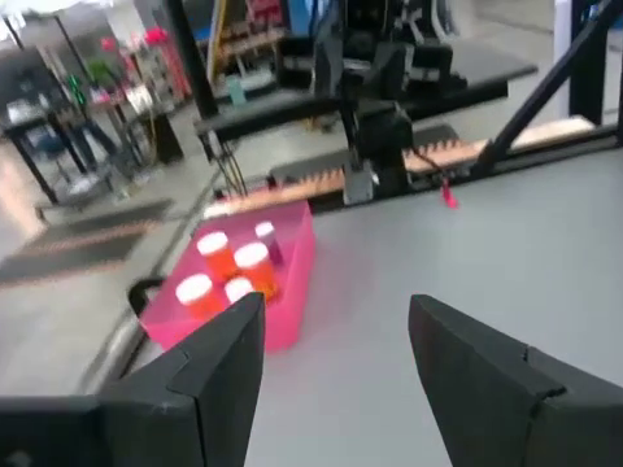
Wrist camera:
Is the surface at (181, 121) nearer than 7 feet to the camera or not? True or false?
false
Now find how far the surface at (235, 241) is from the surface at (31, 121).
11.9 feet
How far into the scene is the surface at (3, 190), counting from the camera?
16.5 feet
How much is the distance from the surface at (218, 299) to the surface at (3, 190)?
19.1 feet
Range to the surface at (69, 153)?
12.4 feet
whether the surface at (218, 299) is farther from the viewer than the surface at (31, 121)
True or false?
false
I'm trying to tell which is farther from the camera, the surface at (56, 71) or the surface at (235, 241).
the surface at (56, 71)
